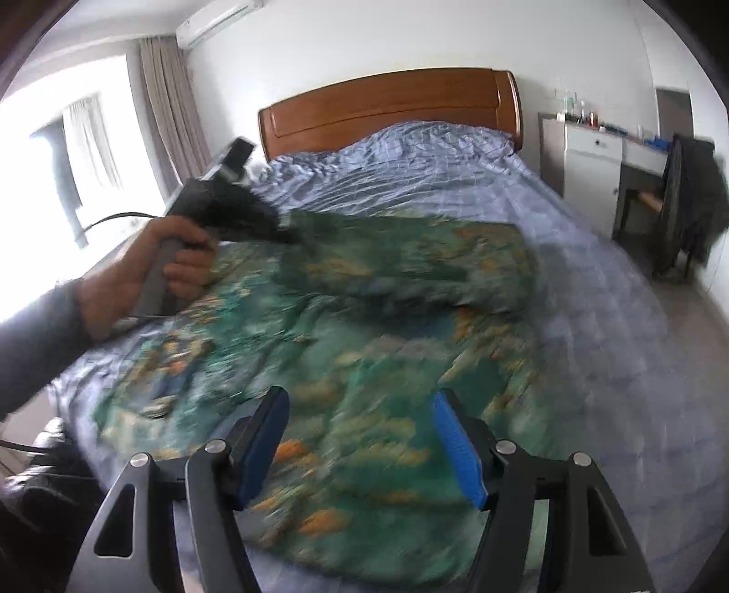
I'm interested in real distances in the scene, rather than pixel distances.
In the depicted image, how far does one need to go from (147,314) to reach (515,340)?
1.199 ft

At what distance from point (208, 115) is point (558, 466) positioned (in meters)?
2.88

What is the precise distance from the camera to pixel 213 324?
36.7 centimetres

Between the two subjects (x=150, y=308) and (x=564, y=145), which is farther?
(x=564, y=145)

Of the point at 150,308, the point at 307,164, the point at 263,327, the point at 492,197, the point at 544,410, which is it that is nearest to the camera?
the point at 544,410

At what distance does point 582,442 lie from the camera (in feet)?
0.51

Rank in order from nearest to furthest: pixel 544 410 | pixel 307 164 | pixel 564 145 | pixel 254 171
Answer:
pixel 544 410 < pixel 564 145 < pixel 307 164 < pixel 254 171

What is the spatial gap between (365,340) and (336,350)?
0.098 feet

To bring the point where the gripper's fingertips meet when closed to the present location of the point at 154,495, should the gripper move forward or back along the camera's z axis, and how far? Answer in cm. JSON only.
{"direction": "back", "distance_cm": 8.0}

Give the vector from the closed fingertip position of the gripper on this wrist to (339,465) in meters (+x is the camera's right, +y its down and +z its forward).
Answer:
(-0.016, 0.065, 0.040)

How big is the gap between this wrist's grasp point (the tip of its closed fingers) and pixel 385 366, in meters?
0.12

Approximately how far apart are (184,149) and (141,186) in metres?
0.51

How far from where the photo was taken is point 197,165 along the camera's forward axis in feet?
6.30

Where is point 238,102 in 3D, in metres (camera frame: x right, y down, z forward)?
(-1.012, -1.748, 1.649)

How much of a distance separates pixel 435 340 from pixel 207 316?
0.33 metres

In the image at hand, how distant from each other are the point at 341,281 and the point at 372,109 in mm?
1670

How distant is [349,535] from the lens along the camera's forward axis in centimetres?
12.9

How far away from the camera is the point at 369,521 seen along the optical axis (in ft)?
0.44

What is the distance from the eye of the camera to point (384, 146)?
125.4 centimetres

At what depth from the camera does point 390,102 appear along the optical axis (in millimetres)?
1352

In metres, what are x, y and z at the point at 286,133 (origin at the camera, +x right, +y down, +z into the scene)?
(-0.529, -1.285, 1.639)

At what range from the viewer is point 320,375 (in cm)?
24.7

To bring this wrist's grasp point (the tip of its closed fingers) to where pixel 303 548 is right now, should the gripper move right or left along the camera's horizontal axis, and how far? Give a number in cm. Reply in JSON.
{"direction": "left", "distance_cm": 3.6}

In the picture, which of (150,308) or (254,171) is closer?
(150,308)

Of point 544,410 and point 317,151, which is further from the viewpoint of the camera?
point 317,151

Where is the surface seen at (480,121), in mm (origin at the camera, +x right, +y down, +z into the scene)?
(712, -1152, 1259)

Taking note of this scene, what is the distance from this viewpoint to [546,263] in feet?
1.16
